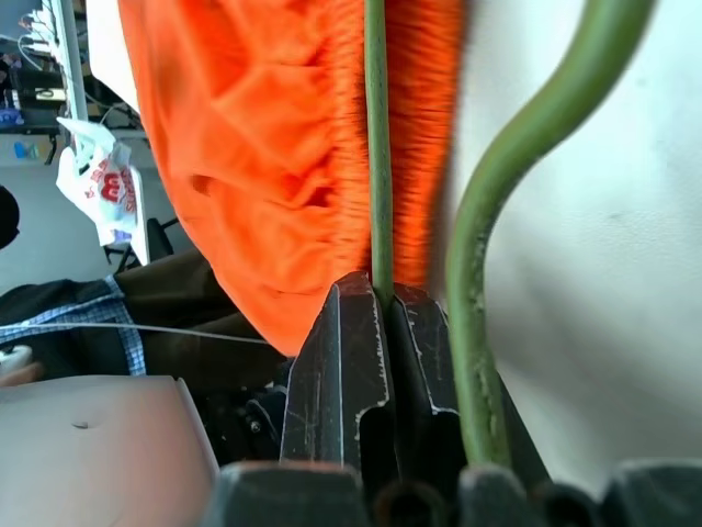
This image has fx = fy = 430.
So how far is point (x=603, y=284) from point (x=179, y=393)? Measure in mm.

About 285 mm apart.

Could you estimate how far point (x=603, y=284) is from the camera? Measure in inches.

I'd say 3.4 in.

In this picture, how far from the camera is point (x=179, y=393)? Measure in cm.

Roughly 30.0 cm.

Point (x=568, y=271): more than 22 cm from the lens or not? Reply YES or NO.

NO

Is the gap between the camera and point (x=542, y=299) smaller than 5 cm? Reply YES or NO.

NO

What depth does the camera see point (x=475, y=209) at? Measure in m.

Depth: 0.056 m.

